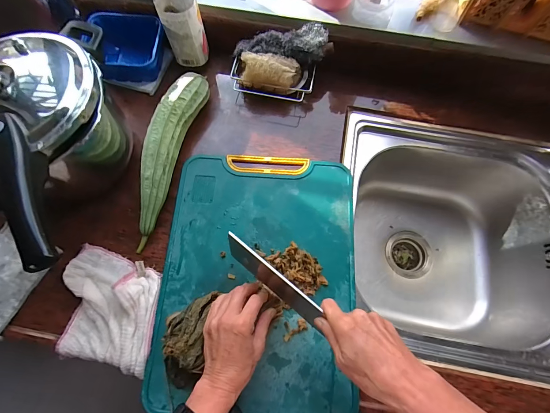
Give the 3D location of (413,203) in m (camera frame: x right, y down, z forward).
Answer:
(0.354, -0.007, 0.747)

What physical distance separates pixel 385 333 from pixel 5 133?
472 millimetres

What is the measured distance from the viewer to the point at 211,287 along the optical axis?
45.0 cm

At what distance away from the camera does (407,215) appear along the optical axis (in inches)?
29.36

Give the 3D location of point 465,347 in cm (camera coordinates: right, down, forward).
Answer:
(29.6, 22.0, 45.7)

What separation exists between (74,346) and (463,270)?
0.779 meters

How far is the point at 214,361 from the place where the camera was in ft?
1.141

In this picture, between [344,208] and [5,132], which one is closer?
[5,132]

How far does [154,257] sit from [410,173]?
620 mm

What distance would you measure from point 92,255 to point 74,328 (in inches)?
4.21

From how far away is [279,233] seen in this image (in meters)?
0.479

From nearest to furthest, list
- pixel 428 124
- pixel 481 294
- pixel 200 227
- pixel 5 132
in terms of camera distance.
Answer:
pixel 5 132 < pixel 200 227 < pixel 428 124 < pixel 481 294

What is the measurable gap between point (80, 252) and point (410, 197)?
2.353ft

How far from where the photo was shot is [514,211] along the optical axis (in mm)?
622

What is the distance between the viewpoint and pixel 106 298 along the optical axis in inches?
17.46

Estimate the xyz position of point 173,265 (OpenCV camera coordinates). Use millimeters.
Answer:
(-160, 92, 462)

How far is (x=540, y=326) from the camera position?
0.507m

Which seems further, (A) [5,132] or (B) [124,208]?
(B) [124,208]

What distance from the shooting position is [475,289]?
65.8 cm

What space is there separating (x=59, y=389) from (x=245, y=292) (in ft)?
4.708

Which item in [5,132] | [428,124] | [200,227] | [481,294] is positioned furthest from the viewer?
[481,294]

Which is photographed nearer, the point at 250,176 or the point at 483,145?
the point at 250,176

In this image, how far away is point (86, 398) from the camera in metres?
1.335
